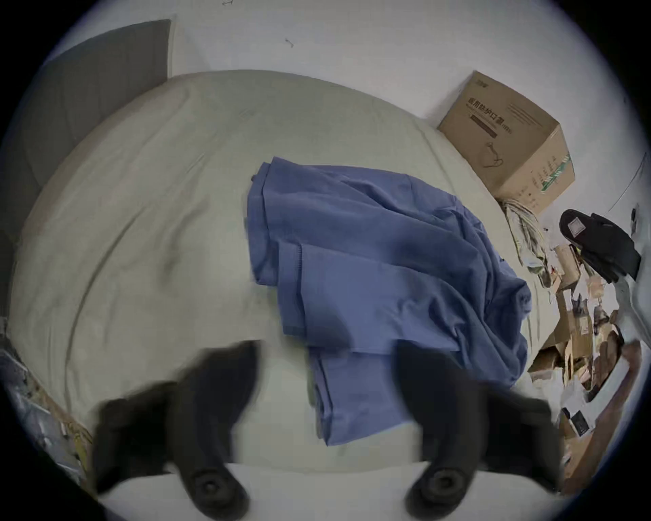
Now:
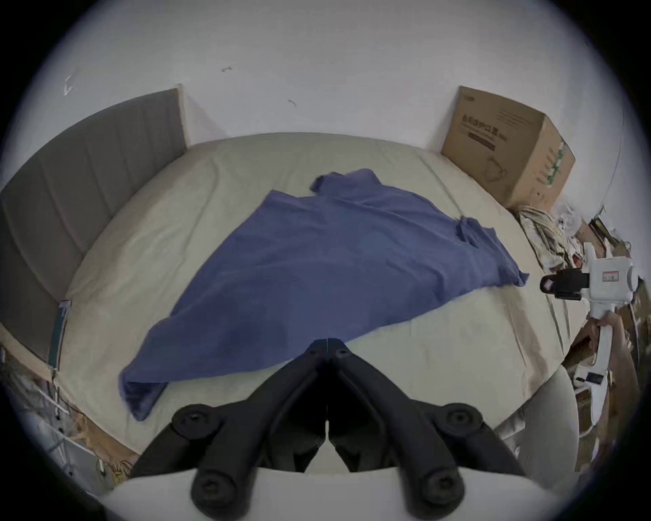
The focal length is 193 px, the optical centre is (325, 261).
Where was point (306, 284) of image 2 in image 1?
moved
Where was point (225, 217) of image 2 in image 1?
[178, 135]
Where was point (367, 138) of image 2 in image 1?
[362, 93]
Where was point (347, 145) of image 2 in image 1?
[338, 92]
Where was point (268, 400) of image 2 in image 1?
on the gripper
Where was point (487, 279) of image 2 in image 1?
moved
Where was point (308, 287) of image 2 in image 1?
moved
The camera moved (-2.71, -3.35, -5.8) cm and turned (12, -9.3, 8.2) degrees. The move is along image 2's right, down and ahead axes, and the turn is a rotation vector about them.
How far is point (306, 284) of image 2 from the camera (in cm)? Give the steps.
In image 1: it moved, so can't triangulate
Estimated depth ≈ 23.0 cm
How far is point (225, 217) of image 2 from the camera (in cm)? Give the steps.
In image 1: (178, 135)
Lens distortion: too large to triangulate
Estimated depth ≈ 33.4 cm
